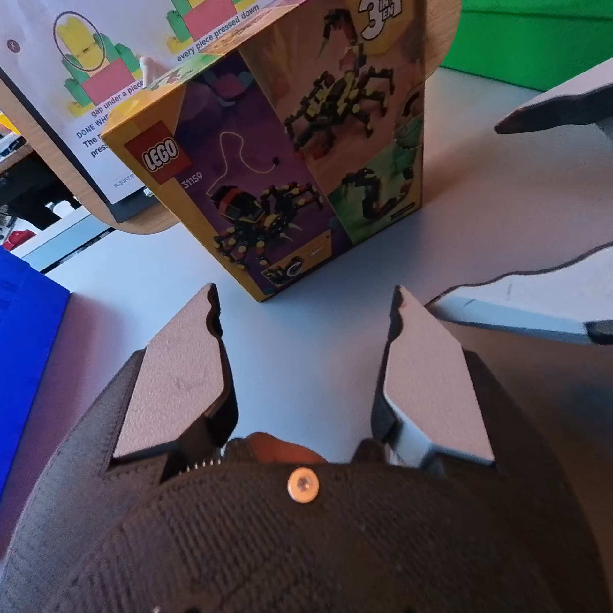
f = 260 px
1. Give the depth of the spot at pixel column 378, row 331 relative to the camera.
17.3 cm
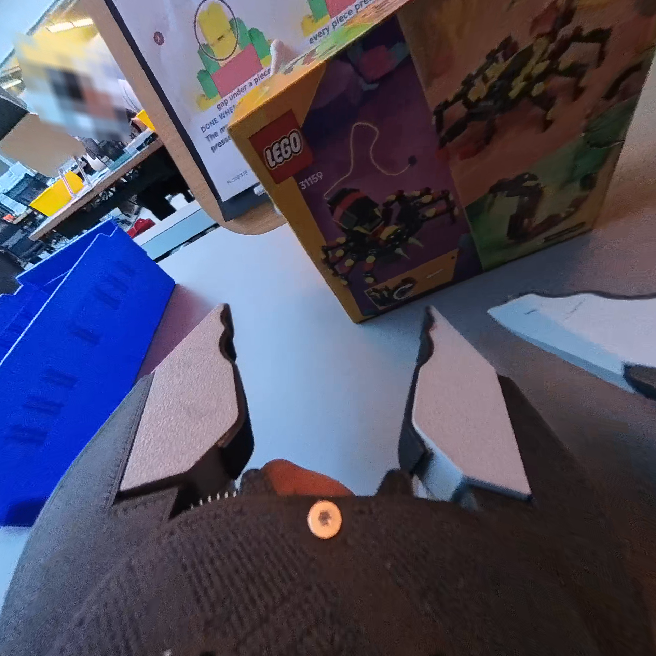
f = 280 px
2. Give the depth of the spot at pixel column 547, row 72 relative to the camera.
10.4 cm
